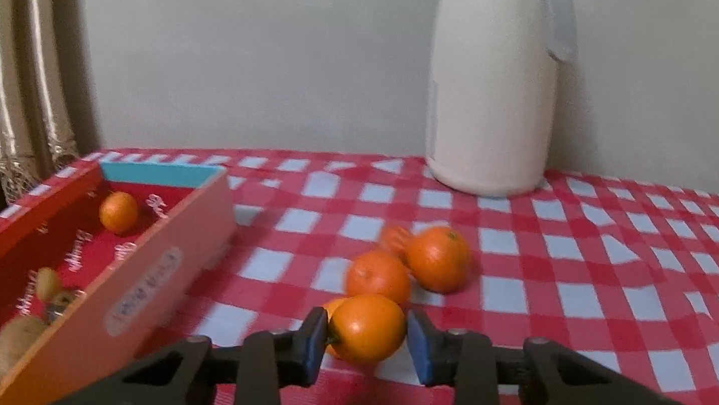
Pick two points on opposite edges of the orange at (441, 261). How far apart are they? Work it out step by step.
Real span ~ 4.2 cm
Endpoints: (423, 231), (458, 288)
Span in the image = sqrt((458 - 423)**2 + (288 - 231)**2) = 67 px
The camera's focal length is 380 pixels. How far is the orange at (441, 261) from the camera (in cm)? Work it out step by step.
Distance = focal length * real span / span in the image = 380 * 4.2 / 67 = 23.8 cm
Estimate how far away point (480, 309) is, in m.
0.22
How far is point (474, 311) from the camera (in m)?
0.22
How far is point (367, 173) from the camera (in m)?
0.38
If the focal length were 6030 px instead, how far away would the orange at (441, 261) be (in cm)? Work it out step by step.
Distance = focal length * real span / span in the image = 6030 * 4.2 / 67 = 378.0 cm
